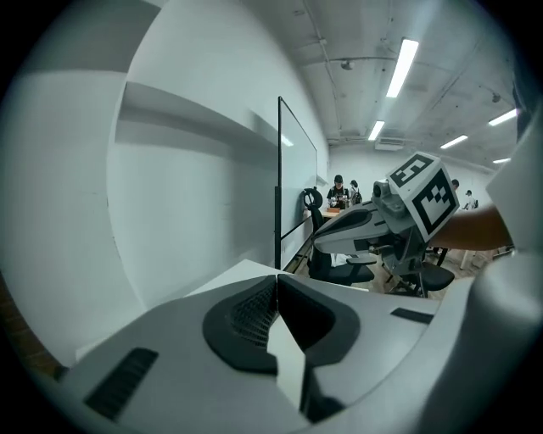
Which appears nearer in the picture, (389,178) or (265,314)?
(265,314)

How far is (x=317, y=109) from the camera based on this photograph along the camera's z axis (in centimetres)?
244.4

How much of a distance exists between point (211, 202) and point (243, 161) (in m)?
0.373

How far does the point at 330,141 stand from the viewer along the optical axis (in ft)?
13.327

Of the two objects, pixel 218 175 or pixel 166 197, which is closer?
pixel 166 197

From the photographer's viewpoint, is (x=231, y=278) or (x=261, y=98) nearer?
(x=231, y=278)

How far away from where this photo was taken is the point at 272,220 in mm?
1289

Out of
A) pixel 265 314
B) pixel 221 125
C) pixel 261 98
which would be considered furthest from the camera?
pixel 261 98

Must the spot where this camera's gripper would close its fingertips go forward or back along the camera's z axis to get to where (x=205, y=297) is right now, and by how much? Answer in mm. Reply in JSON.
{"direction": "back", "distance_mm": 41}

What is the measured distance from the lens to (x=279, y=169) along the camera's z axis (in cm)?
70.2

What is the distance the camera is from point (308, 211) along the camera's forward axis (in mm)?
1386

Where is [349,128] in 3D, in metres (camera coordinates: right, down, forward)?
(2.380, -2.687, 3.195)

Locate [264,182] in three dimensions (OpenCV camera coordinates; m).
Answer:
(-0.080, -0.278, 1.097)

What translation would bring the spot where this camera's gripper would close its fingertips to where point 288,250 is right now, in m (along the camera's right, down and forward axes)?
(0.198, 0.458, 1.655)

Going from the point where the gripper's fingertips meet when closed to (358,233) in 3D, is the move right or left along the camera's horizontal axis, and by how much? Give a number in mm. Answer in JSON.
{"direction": "right", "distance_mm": 90}

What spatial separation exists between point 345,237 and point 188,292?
789 millimetres

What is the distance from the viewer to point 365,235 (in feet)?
0.399

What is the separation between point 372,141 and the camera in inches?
138.75

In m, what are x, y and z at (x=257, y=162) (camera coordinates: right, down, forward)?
(-0.129, -0.422, 0.988)

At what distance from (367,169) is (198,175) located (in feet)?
16.571

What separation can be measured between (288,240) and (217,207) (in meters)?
1.240

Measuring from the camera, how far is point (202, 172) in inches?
23.50

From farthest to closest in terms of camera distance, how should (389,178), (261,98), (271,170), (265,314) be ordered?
(271,170)
(261,98)
(389,178)
(265,314)

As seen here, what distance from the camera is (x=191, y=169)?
1.779ft

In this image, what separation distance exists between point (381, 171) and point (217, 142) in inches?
200.21

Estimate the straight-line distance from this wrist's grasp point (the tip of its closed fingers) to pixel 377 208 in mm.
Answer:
152

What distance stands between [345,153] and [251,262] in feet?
16.652
